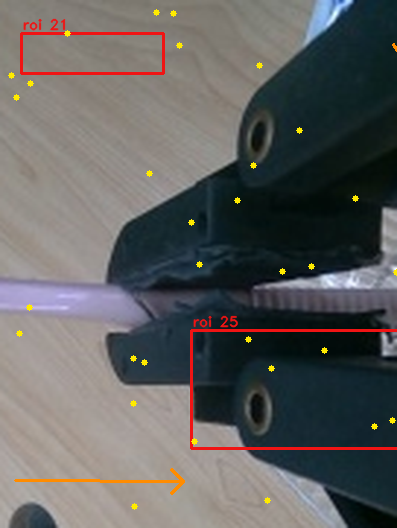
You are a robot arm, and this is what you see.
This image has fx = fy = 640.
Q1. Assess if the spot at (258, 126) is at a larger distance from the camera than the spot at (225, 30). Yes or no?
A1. no

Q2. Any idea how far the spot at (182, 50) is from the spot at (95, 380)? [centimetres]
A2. roughly 18.4 cm

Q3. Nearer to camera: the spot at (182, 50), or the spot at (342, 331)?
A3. The spot at (342, 331), it seems.

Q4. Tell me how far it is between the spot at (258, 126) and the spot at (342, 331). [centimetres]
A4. The distance is about 2.8 cm.

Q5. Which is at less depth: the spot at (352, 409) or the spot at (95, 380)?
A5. The spot at (352, 409).

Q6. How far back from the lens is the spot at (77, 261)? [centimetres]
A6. 37.4 cm.

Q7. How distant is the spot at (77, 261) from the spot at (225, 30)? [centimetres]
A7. I get 14.7 cm.

